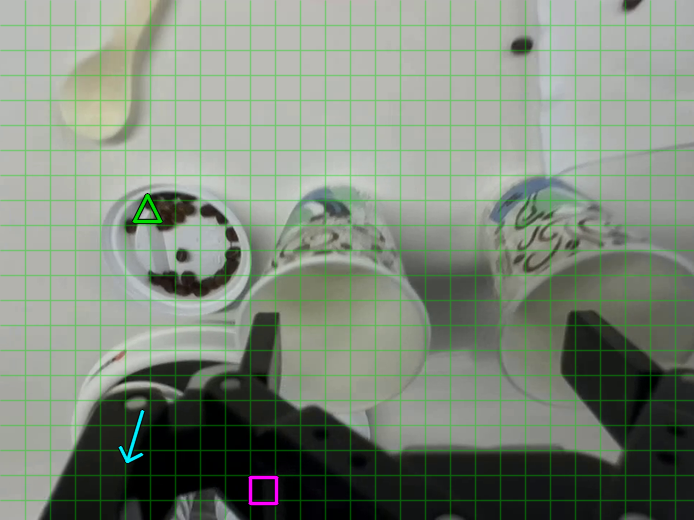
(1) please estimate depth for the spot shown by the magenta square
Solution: 9.8 cm
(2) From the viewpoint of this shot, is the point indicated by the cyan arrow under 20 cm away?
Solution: yes
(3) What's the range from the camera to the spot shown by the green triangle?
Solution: 32.1 cm
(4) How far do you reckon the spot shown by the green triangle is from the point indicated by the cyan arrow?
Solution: 25.6 cm
